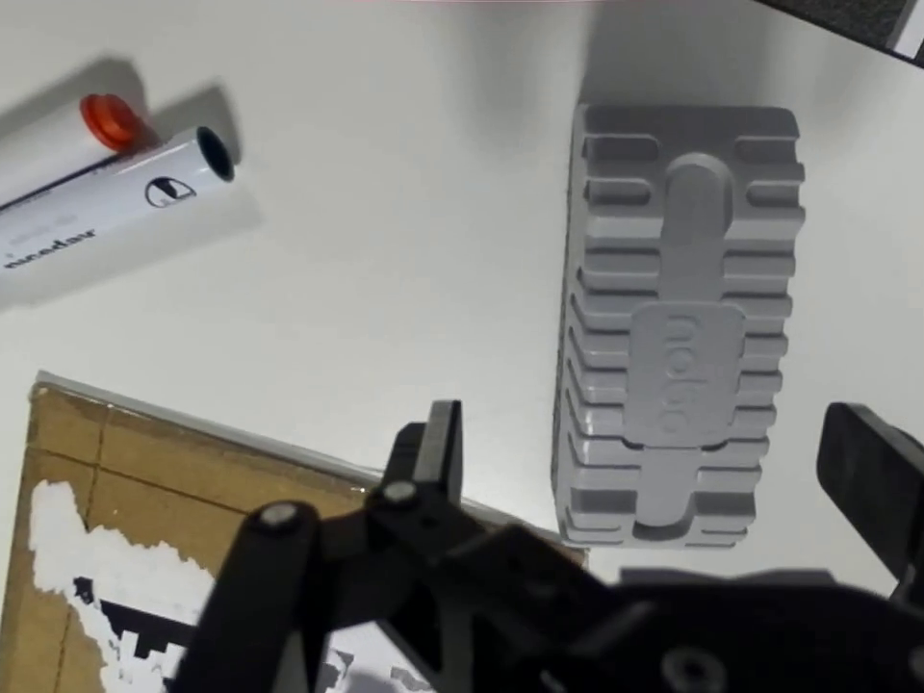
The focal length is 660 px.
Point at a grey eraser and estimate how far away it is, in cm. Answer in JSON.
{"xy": [677, 328], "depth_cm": 17.0}
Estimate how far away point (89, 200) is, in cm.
19.8
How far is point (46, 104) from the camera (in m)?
0.206
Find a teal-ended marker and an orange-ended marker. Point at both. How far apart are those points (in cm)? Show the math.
Teal-ended marker: pixel (90, 206), depth ≈ 19.9 cm
Orange-ended marker: pixel (13, 167), depth ≈ 19.8 cm
Gap in the image plane ≈ 2.5 cm
Depth gap = 19.9 - 19.8 = 0.1 cm
Straight-line distance = sqrt(gap in the image plane^2 + depth gap^2) = sqrt(2.5^2 + 0.1^2) = 2.5 cm
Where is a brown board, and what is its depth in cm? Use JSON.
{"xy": [187, 472], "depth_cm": 24.4}
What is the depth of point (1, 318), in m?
0.229
